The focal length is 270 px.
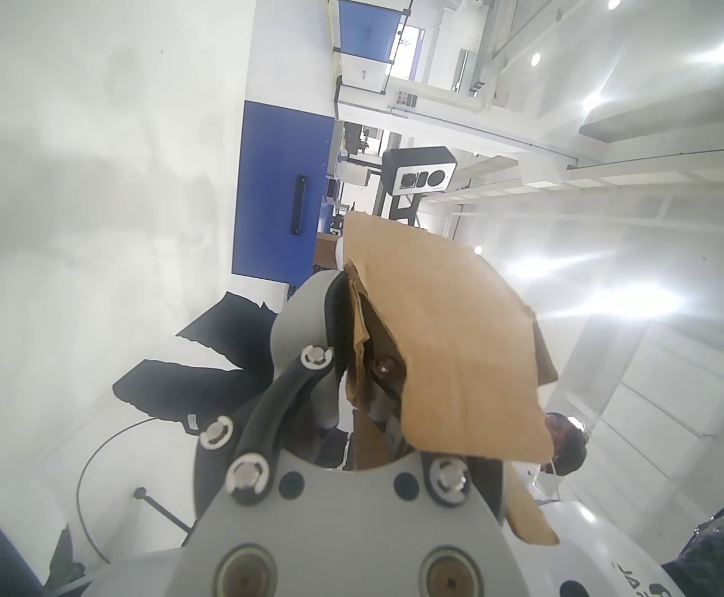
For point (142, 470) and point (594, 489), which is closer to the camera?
point (142, 470)

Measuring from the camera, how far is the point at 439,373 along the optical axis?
0.245ft

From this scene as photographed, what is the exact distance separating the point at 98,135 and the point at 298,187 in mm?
444

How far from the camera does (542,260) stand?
5499 millimetres

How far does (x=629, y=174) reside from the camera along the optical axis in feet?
13.27

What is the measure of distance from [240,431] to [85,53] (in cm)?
28.9

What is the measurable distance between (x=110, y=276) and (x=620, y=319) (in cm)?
613.8

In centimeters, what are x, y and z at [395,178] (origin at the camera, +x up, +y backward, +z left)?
(11.3, -25.3, -4.1)

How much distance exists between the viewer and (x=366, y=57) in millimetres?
4482

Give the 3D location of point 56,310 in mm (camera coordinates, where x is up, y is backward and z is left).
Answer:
(-9, -199, 234)

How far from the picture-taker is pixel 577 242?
4.99m

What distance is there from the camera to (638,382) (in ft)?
12.71

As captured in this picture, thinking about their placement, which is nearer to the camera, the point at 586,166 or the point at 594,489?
the point at 594,489

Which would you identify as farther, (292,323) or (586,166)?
(586,166)

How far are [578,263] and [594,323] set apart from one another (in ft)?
3.79

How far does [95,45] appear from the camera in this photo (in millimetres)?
177

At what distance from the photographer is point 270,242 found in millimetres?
671
